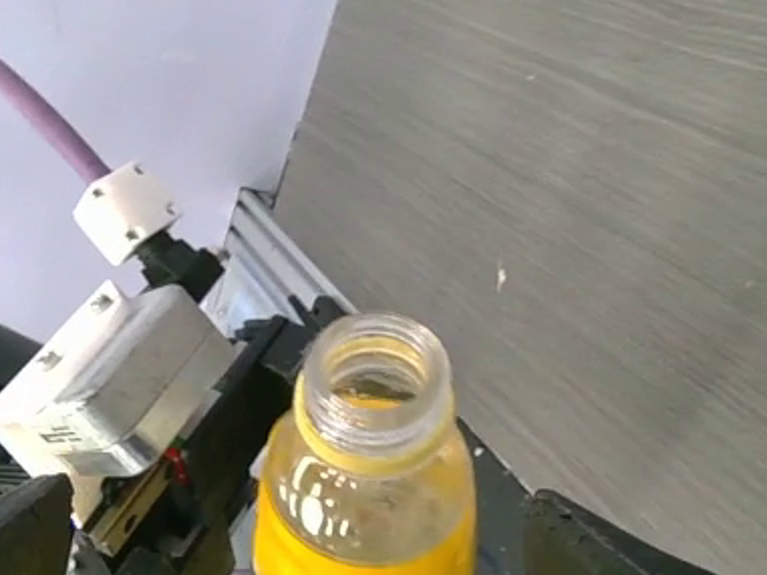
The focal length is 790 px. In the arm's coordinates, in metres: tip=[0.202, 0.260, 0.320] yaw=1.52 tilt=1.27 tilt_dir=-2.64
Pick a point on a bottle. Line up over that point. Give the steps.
Bottle: at (365, 525)
Where the gripper would land: (372, 492)
Offset right in the image ≈ -0.007 m
Offset up in the image ≈ -0.006 m
Image right, in the arm's axes = (cos(yaw), sin(yaw)) = (cos(1.52), sin(1.52)) = (0.051, 0.999)
Image up, in the arm's axes = (-sin(yaw), cos(yaw)) = (-0.999, 0.051)
Move = offset right × image right + offset up × image up = -0.007 × (0.051, 0.999) + (-0.006) × (-0.999, 0.051) = (0.006, -0.007) m
Target = tip + move = (0.202, 0.260) + (0.006, -0.007) = (0.208, 0.253) m
Length of the move = √(0.006² + (-0.007)²) = 0.009 m
Lined up already (within 0.02 m)? 0.009 < 0.02, so yes
